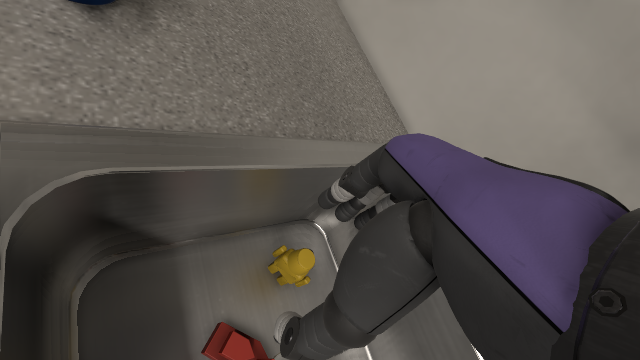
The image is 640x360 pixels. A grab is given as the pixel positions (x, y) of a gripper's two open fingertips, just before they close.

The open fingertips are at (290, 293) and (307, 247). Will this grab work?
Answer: Yes

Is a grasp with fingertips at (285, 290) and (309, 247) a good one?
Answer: Yes

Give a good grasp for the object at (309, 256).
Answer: [[285, 290], [304, 244]]

